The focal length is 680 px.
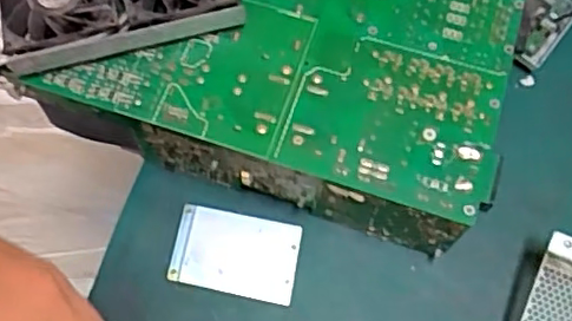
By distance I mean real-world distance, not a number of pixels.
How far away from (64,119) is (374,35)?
28.6 cm

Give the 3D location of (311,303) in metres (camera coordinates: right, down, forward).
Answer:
(0.022, 0.124, 0.602)

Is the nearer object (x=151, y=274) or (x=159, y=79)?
(x=159, y=79)

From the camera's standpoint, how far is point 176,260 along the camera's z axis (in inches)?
23.87

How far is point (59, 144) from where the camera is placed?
4.715 feet

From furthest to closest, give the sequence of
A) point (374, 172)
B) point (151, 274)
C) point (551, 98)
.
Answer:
1. point (551, 98)
2. point (151, 274)
3. point (374, 172)

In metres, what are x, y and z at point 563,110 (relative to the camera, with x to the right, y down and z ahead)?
(0.264, -0.049, 0.676)

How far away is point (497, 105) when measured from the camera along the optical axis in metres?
0.542

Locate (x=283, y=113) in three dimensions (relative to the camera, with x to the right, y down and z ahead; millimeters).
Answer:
(-2, -37, 540)

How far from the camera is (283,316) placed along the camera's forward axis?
23.51 inches

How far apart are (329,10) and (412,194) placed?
0.171m

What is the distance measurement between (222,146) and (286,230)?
5.10 inches

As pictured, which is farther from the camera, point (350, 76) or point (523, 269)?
point (523, 269)

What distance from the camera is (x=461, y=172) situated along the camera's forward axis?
523 millimetres

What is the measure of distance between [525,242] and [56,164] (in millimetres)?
1073

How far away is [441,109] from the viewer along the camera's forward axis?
0.542m

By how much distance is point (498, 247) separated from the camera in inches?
24.53

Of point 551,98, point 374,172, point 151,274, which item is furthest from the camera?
point 551,98

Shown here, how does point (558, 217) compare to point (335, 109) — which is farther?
point (558, 217)

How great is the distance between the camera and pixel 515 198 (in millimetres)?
641

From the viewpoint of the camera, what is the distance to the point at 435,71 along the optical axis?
1.819 feet

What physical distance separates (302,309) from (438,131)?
19.4 cm

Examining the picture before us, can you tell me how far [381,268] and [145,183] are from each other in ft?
0.753
